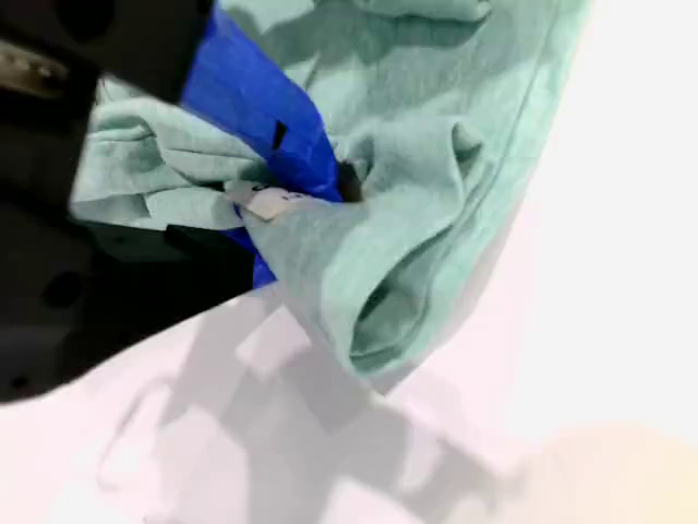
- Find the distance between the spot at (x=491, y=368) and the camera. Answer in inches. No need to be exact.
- 3 inches
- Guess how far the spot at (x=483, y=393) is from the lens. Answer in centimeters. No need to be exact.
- 9 centimeters
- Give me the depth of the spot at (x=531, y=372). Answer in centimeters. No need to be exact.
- 8 centimeters
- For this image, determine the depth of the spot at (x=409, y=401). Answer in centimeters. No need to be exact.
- 10 centimeters
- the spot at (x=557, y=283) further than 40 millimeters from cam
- yes
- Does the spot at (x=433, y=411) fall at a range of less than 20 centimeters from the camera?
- yes
